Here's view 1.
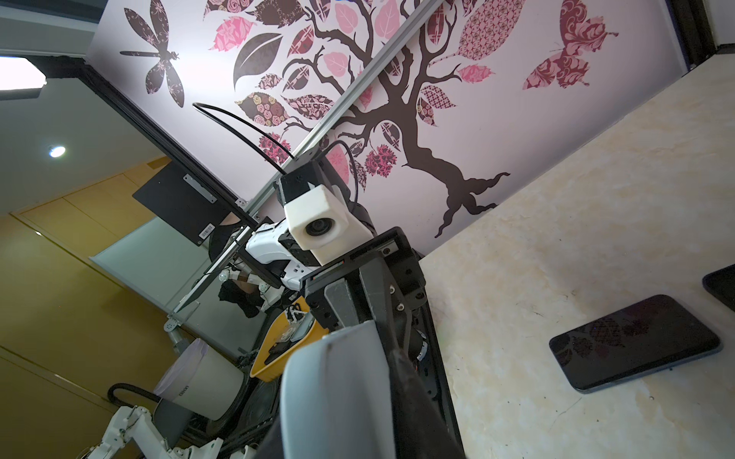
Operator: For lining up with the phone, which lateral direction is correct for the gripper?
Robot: right
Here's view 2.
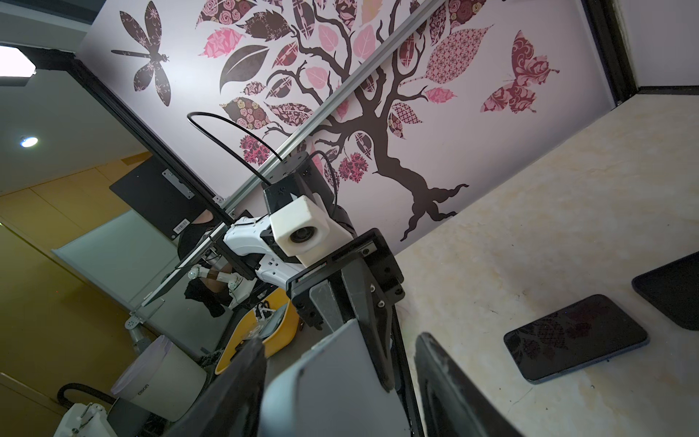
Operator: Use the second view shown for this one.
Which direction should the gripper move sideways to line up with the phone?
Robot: right
